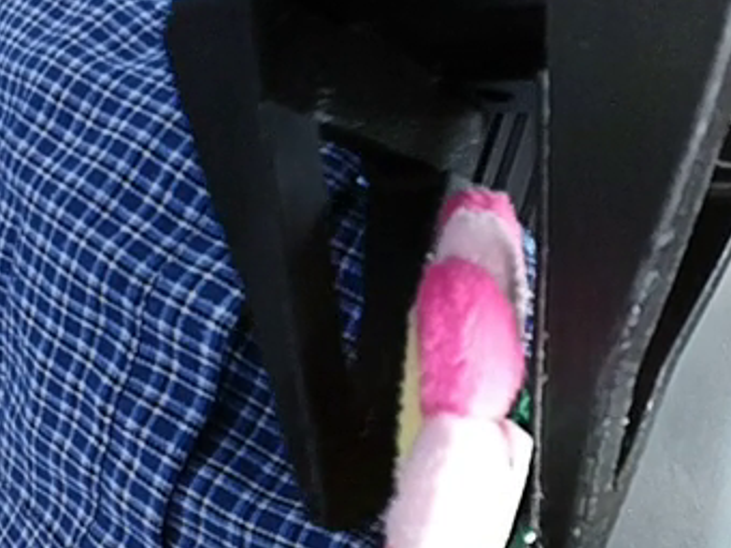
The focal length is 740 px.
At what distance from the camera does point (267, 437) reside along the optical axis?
0.138 metres

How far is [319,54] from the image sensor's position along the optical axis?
0.104 m

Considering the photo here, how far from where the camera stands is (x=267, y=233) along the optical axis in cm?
10.1

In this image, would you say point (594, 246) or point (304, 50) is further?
point (304, 50)

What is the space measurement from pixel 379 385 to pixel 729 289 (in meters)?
0.677

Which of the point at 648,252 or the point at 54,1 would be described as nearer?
the point at 648,252

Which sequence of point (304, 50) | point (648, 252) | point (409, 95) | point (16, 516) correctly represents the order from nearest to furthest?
point (648, 252) < point (304, 50) < point (409, 95) < point (16, 516)

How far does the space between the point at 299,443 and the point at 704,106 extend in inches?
2.94

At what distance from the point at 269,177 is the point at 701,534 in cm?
64.3

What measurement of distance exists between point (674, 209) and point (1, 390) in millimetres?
162

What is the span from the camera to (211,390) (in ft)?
0.452

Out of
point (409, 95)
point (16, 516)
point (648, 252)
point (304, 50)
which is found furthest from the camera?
point (16, 516)

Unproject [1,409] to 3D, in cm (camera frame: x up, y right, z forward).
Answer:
(-3.6, -9.1, 16.9)

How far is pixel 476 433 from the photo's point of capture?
0.234ft

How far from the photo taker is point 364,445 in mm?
120

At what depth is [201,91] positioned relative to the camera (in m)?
0.100

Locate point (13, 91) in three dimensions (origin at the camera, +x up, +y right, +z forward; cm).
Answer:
(4.4, -9.1, 17.2)

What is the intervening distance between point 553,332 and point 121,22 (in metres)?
0.137

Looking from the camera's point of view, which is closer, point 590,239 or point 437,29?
point 590,239

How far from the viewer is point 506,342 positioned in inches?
3.06

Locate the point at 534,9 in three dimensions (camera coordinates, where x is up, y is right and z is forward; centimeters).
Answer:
(3.5, 2.2, 9.1)

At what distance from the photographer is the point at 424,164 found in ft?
0.429

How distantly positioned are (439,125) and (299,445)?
6.1 cm
